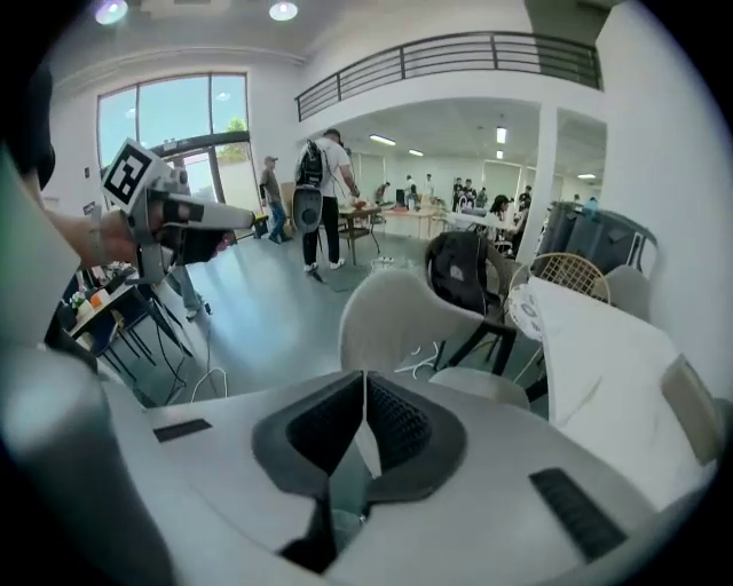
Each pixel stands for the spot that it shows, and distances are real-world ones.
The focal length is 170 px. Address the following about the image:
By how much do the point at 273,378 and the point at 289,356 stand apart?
0.612ft

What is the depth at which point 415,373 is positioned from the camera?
0.96 meters

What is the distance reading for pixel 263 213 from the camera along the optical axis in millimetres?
3984

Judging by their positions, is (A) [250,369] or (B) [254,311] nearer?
(A) [250,369]

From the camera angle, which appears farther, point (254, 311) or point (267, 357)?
point (254, 311)

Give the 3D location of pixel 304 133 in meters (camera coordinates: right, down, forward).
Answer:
(-1.723, -4.144, 3.528)

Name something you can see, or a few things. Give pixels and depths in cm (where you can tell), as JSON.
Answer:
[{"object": "pale grey chair", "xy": [394, 321]}, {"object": "person", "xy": [330, 215], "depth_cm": 177.8}, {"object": "white marble table", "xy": [594, 377]}]

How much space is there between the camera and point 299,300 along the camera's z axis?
5.395 ft

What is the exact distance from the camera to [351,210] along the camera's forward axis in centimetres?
211.9

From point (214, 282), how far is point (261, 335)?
170.0 centimetres

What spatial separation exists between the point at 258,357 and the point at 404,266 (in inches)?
72.19

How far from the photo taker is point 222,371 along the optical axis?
0.93 metres

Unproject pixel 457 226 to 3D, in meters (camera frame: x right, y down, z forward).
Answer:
(1.413, -0.985, 2.477)

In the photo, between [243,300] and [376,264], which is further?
[376,264]

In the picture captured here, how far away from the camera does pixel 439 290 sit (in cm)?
83.3

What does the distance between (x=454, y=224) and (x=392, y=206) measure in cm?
136.8

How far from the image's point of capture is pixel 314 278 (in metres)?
2.01

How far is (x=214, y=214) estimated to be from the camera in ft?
0.40
